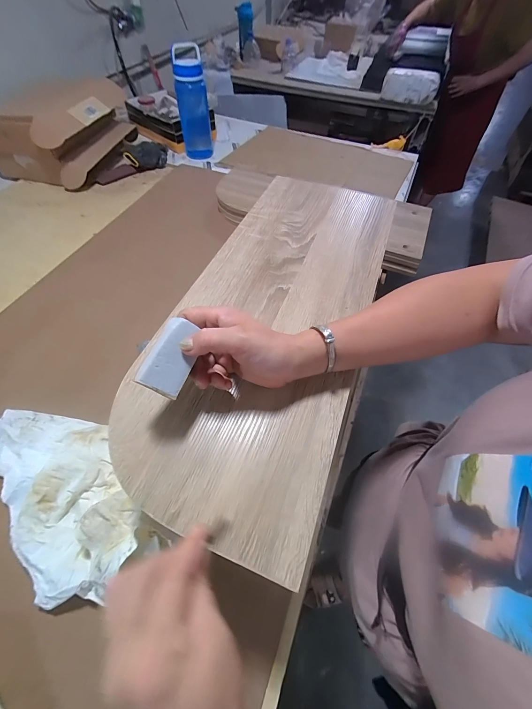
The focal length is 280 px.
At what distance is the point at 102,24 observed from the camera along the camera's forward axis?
1.106m

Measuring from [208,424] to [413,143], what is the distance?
220.6 cm

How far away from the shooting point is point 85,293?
705 mm

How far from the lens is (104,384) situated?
2.387 ft

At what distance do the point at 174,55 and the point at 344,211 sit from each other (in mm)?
883

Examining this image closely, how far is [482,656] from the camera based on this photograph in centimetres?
16.7

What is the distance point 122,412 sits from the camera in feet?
0.948

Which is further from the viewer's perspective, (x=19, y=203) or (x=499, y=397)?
(x=19, y=203)

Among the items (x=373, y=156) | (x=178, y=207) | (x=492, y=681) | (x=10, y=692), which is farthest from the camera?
(x=373, y=156)

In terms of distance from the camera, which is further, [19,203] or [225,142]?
[225,142]

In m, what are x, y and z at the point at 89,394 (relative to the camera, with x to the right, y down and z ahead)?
(-0.442, 0.101, 0.712)

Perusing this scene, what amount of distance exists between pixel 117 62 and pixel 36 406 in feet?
4.965

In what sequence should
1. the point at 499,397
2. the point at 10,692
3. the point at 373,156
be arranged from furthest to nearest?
1. the point at 373,156
2. the point at 10,692
3. the point at 499,397

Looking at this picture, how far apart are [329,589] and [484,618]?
109.9 cm

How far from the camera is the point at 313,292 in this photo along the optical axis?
0.387 metres

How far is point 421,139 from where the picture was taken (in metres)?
1.696

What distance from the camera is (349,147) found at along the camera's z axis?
47.24 inches

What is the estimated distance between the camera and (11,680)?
12.31 inches

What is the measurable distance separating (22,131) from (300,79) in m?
1.623

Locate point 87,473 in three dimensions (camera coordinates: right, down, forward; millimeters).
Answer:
(-258, 173, 412)

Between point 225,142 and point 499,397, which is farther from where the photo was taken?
point 225,142

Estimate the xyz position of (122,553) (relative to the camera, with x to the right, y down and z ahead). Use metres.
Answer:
(-0.157, 0.217, 0.309)

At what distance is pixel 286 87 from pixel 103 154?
1365mm
